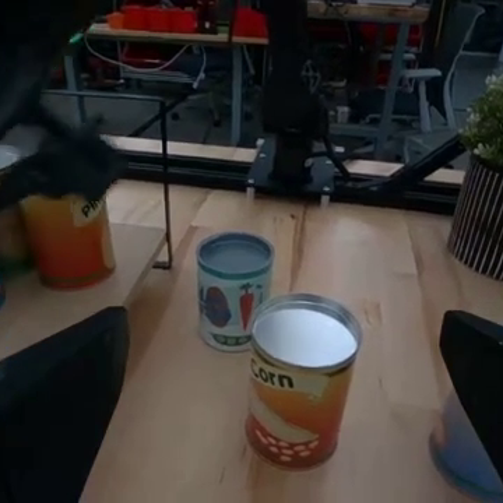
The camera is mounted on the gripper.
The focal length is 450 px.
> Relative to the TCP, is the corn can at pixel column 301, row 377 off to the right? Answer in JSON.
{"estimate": true}
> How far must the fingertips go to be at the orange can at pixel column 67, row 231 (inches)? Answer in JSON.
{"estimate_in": 11.6}
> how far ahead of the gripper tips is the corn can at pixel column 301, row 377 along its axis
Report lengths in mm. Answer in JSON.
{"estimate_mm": 127}
